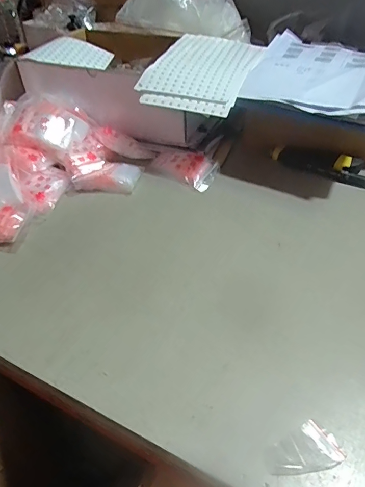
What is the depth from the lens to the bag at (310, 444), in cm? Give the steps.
Edge pixels: (271, 473), (334, 436)
Physical size parallel to the image plane ≈ 5.8 cm
Size in the image = sqrt((334 - 271)^2 + (473 - 436)^2) = 73 px
Focal length ≈ 390 px
Distance from the camera = focal length * physical size / size in the image = 390 * 5.8 / 73 = 31.0 cm
